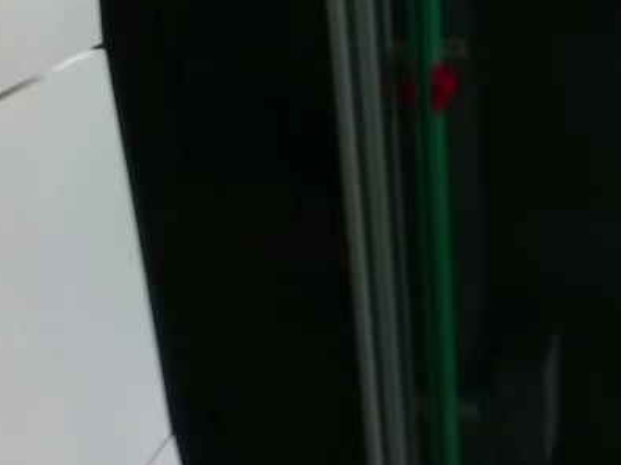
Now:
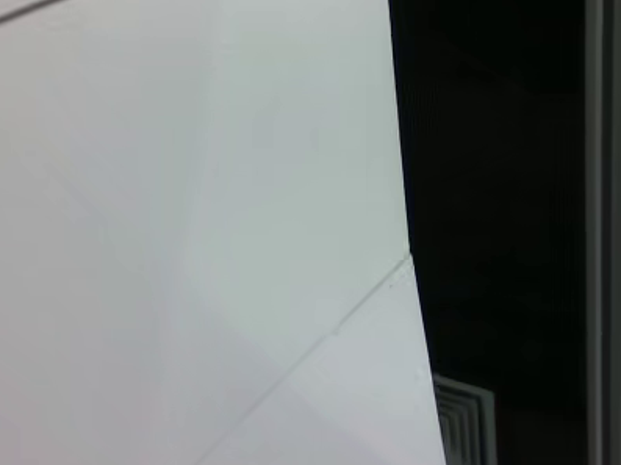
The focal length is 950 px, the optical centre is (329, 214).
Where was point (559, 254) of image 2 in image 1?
[333, 358]
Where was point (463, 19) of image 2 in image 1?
[221, 131]
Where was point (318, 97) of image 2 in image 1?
[53, 293]
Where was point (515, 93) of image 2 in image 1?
[278, 201]
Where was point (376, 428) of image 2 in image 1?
out of view
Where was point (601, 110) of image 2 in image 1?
[361, 217]
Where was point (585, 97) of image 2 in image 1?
[345, 205]
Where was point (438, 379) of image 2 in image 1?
out of view
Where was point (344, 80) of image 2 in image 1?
[84, 266]
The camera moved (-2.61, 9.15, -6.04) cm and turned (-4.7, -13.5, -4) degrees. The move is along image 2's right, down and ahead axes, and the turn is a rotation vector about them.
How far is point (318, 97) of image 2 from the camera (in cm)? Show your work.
In image 1: (53, 293)
Lens distortion: small
Corrected for the turn = (53, 293) rotated by (4.7, 13.5, 4) degrees = (283, 202)
Parallax in y = 202 - 97 = 105 px
Pixels from centre = 202 - 214 = -12 px
Depth = (focal length * move down - pixels from centre * move ahead) / parallax = (950 * 9.15 - (-12) * (-6.04)) / 105 = (8692.5 - 72.48) / 105 = 8620.02 / 105 = 82.1 cm
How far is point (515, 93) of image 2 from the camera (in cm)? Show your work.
In image 1: (278, 201)
Lens distortion: small
Corrected for the turn = (278, 201) rotated by (4.7, 13.5, 4) degrees = (508, 126)
Parallax in y = 126 - 93 = 33 px
Pixels from centre = 126 - 214 = -88 px
Depth = (focal length * move down - pixels from centre * move ahead) / parallax = (950 * 9.15 - (-88) * (-6.04)) / 33 = (8692.5 - 531.52) / 33 = 8160.98 / 33 = 247.3 cm
